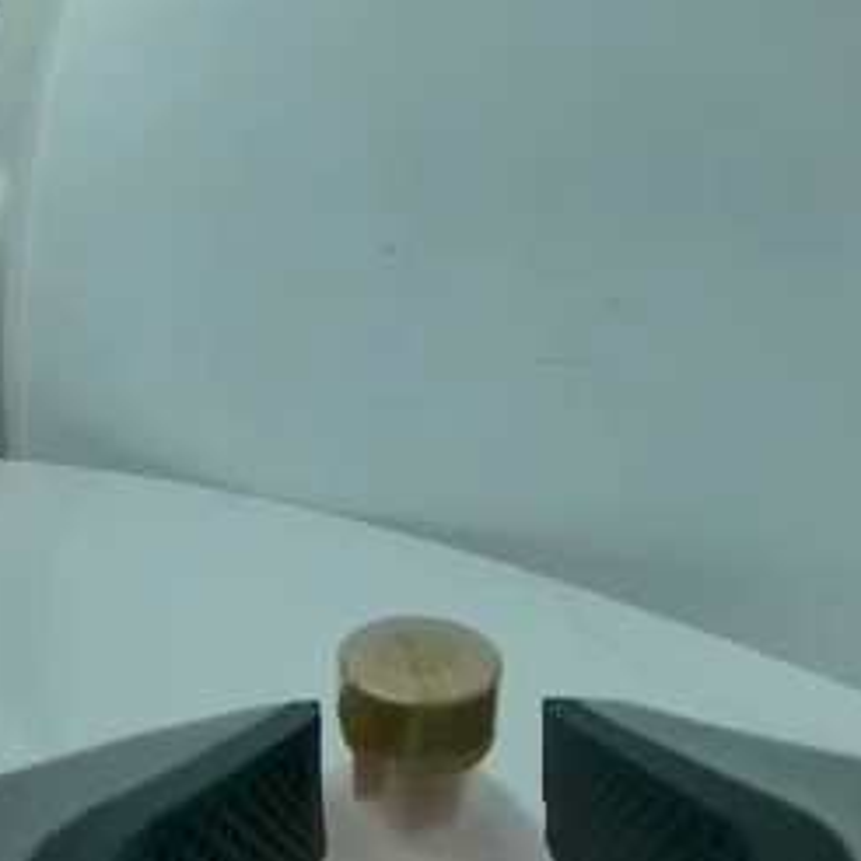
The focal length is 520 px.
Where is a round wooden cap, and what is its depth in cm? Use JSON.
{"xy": [414, 701], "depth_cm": 8.2}
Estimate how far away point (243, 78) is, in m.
0.494
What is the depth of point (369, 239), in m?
0.455
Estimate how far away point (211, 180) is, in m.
0.522
